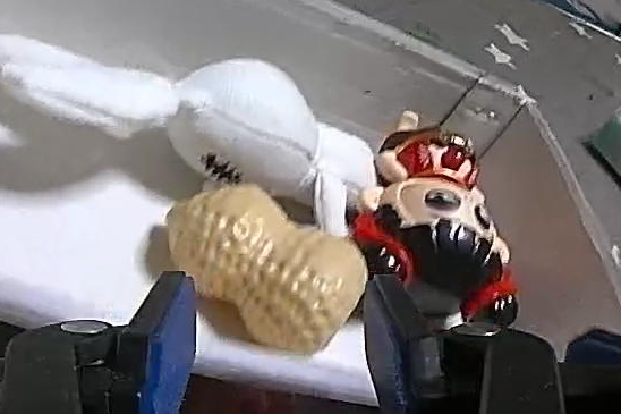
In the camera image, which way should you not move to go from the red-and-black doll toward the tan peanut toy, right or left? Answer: right
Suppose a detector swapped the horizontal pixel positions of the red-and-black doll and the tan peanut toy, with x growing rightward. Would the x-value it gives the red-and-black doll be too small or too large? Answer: too small
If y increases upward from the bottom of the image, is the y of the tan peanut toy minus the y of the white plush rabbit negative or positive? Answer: negative
